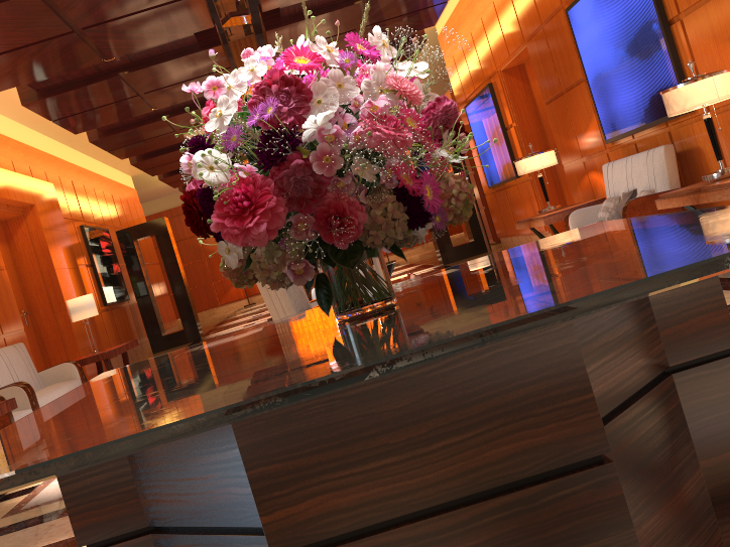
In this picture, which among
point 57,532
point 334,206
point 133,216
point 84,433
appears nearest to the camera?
point 84,433

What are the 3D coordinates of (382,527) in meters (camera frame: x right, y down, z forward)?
(0.03, 0.37, 1.32)

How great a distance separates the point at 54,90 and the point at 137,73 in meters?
0.87

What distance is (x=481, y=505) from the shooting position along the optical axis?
1.32 m

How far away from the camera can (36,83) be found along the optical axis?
875cm

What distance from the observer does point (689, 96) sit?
579 centimetres

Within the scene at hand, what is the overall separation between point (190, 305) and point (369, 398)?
16.3 m

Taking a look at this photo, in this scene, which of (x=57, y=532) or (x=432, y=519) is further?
(x=57, y=532)

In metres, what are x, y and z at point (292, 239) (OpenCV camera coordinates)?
(-0.14, -0.07, 1.76)

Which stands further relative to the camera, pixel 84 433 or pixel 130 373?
pixel 130 373

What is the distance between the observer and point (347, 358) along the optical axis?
4.18 ft

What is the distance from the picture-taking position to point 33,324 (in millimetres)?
12238

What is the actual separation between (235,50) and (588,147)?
5682 millimetres

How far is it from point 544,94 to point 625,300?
10.2 meters

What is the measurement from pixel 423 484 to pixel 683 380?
0.68 metres

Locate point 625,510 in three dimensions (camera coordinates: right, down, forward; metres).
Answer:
(0.38, 0.35, 1.33)

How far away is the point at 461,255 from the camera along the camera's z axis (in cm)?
1754

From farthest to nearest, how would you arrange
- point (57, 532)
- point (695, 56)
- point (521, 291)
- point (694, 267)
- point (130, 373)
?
point (695, 56)
point (57, 532)
point (130, 373)
point (521, 291)
point (694, 267)

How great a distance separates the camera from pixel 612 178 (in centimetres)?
881

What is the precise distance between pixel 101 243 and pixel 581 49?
996 centimetres

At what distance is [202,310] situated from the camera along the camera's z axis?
28.7 metres

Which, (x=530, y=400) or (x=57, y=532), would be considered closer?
(x=530, y=400)

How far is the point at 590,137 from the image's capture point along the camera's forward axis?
32.5 ft
